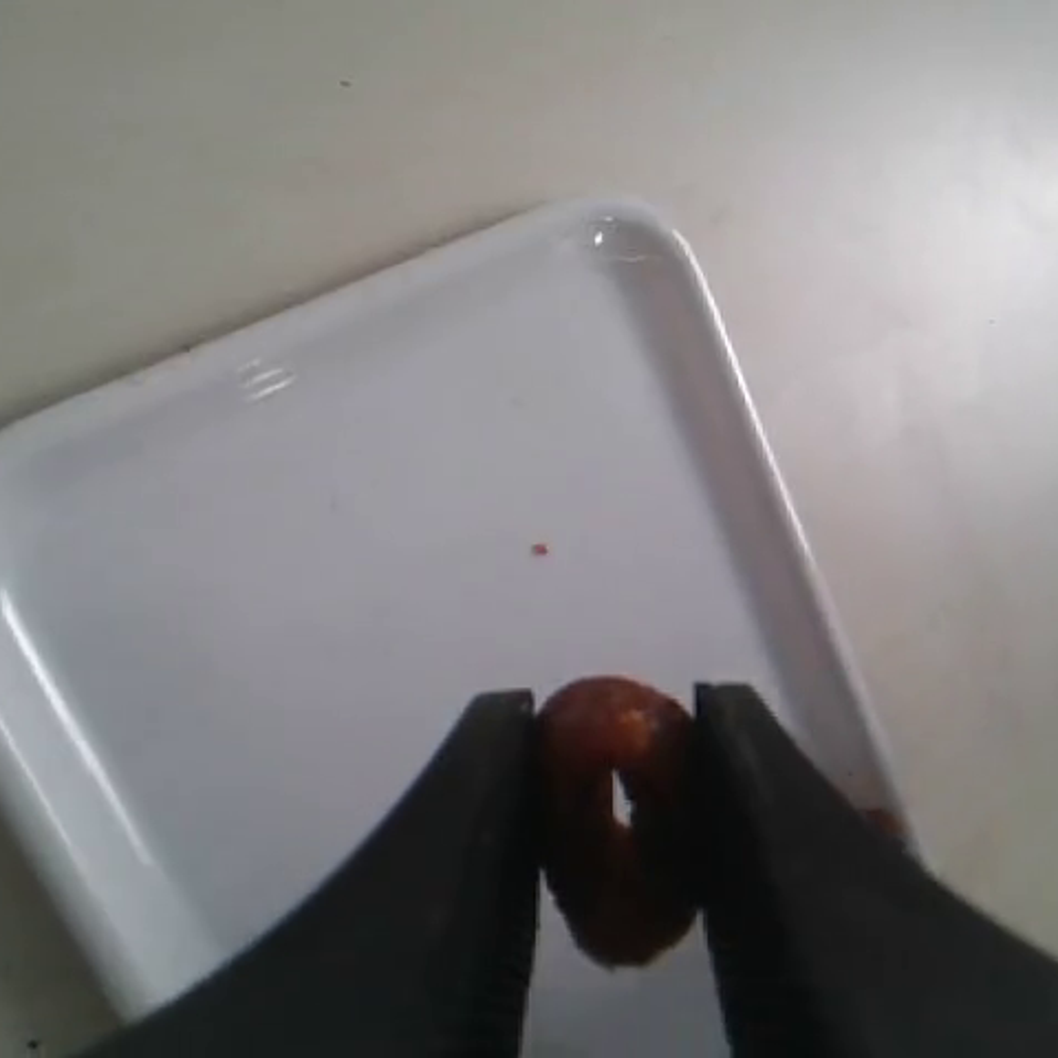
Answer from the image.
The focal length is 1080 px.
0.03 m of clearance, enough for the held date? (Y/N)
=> Y
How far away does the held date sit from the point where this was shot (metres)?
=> roughly 0.109 m
